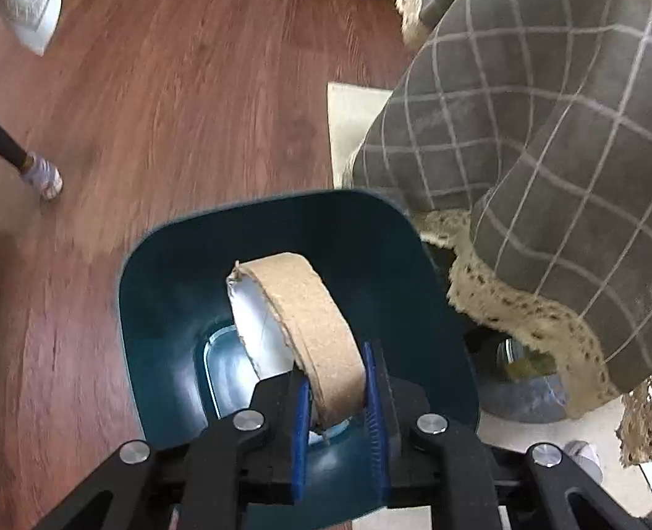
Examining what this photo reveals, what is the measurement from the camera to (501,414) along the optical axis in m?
0.41

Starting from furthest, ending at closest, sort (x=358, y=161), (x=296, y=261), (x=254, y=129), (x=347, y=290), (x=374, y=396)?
(x=254, y=129), (x=347, y=290), (x=358, y=161), (x=296, y=261), (x=374, y=396)

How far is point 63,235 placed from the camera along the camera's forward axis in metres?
0.50

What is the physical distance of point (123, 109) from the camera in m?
0.61

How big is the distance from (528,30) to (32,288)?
0.67 metres

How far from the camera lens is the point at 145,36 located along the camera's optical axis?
2.274 ft

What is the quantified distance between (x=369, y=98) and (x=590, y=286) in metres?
0.66

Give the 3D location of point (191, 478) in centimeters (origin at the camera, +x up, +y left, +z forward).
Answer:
(-3.9, 2.4, 5.8)

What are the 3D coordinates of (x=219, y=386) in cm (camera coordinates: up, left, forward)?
(-15.9, 14.0, 46.8)

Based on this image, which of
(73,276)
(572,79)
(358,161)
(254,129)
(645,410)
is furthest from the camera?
(254,129)

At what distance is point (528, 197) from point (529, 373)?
28.9cm

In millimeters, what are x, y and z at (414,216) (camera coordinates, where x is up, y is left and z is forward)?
(43, -80, 335)

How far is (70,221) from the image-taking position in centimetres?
51.4

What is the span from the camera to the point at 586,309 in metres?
0.17

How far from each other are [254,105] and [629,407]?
716 mm

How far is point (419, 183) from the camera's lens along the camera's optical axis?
0.30 m

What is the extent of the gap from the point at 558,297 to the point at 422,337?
13.7cm

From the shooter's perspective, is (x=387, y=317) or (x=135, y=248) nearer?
(x=135, y=248)

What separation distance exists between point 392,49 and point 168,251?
79.6 cm

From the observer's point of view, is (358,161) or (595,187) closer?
(595,187)

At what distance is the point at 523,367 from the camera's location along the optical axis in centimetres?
37.6

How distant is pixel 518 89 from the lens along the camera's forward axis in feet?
0.66

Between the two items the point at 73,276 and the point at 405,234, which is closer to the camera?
the point at 405,234
